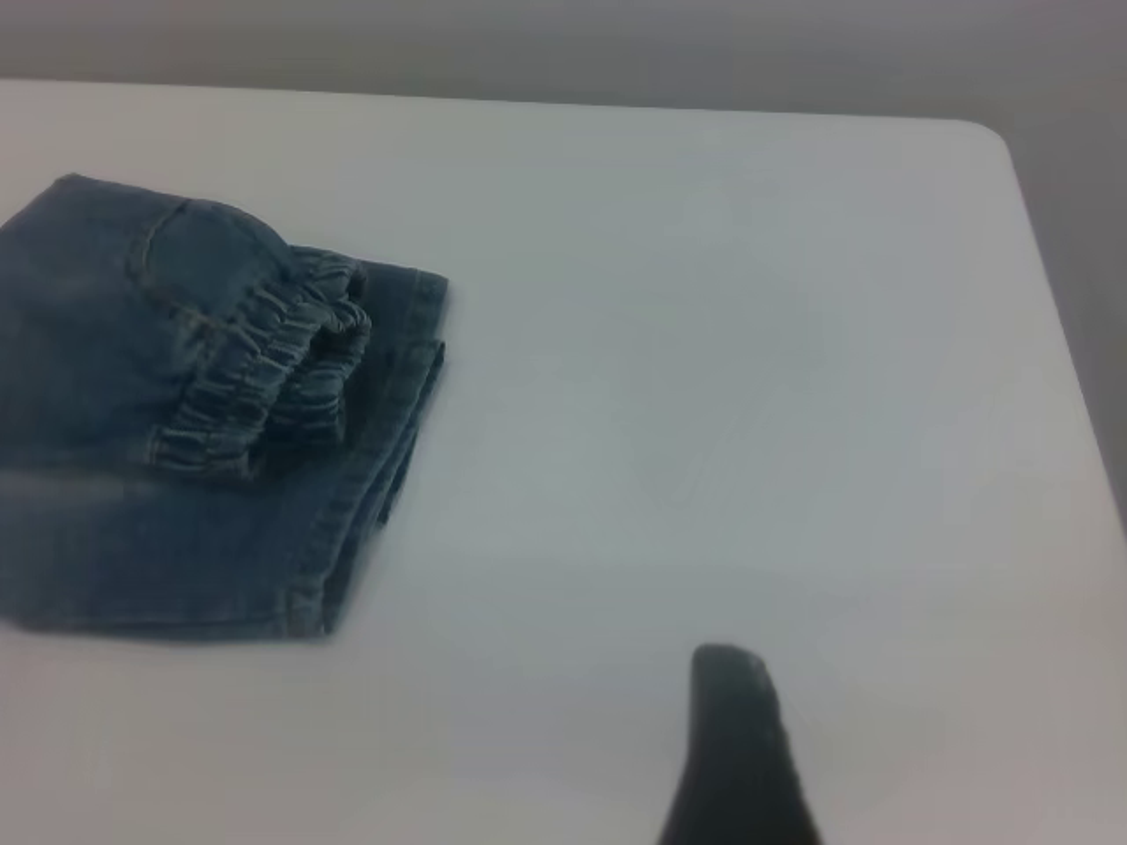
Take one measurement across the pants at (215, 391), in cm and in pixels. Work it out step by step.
Physical size ≈ 21.7 cm
Endpoints: (198, 638), (228, 206)
Size in the image = √((228 − 198)² + (638 − 206)²) = 433 px
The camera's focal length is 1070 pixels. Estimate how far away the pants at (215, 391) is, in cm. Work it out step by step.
Depth = focal length × physical size / size in the image = 1070 × 21.7 / 433 = 53.6 cm
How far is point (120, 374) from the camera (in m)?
0.498
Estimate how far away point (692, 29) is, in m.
0.738
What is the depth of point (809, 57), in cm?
74.4
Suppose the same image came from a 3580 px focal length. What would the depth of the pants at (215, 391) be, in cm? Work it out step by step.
Depth = focal length × physical size / size in the image = 3580 × 21.7 / 433 = 179.4 cm
